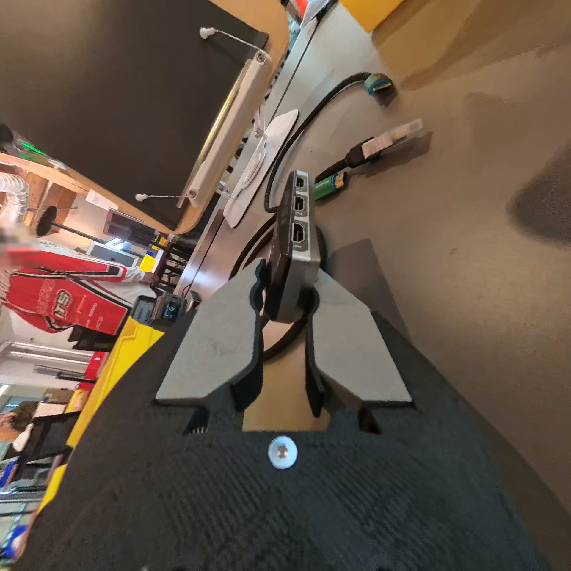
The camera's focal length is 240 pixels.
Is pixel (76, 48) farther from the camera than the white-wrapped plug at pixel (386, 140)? Yep
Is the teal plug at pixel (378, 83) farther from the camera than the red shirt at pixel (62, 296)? Nope
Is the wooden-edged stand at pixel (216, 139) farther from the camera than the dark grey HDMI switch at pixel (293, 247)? Yep
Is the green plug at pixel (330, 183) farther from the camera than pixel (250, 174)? Nope
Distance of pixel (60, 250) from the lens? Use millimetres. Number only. 1116
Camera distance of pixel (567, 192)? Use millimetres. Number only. 92
